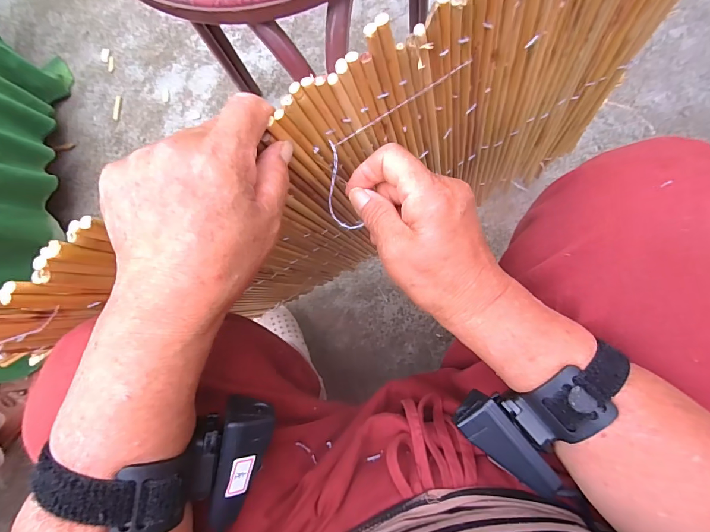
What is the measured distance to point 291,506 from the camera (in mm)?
287

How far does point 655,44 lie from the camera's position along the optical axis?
628mm

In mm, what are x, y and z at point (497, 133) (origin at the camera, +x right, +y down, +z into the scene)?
(145, -135, 379)

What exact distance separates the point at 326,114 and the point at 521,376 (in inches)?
7.68

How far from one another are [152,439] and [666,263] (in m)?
0.287

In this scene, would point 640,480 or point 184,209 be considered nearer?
point 184,209

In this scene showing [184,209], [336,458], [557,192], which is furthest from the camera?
[336,458]

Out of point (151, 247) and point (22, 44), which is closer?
point (151, 247)

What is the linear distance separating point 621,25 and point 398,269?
0.282m

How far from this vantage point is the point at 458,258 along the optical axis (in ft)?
0.724

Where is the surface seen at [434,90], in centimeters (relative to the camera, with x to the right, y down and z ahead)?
(5.5, -12.1, 25.6)

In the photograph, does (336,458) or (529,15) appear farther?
(336,458)

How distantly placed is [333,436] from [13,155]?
703mm

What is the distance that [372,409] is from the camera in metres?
0.368

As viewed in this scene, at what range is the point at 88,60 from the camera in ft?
2.579

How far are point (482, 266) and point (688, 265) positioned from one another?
0.112m

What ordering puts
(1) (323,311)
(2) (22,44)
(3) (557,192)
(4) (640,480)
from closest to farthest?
(4) (640,480) < (3) (557,192) < (1) (323,311) < (2) (22,44)

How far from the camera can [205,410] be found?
0.224m

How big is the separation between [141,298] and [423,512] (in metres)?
0.240

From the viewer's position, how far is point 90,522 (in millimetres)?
160

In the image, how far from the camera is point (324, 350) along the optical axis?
2.166ft

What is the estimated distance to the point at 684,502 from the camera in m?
0.193

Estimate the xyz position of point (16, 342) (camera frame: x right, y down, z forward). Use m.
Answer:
(-0.248, 0.056, 0.273)
